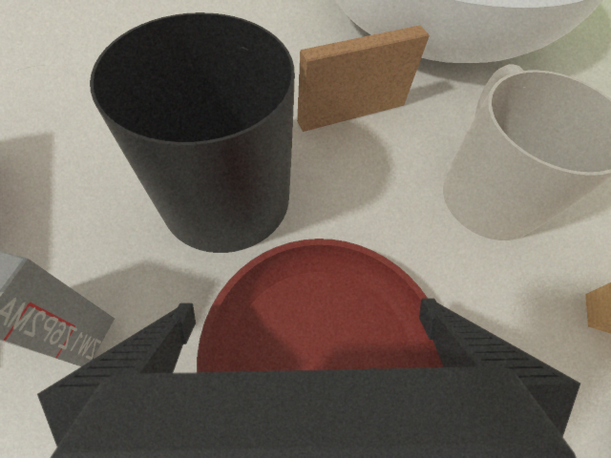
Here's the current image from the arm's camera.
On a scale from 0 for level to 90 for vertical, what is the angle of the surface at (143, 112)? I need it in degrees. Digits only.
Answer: 89
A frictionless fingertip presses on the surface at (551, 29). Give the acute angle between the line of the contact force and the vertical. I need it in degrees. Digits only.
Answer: 83
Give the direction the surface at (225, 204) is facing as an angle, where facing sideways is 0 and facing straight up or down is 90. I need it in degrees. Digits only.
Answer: 1
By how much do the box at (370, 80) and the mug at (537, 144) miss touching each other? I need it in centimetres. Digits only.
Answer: 4.6
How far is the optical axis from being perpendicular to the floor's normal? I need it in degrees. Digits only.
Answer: 60
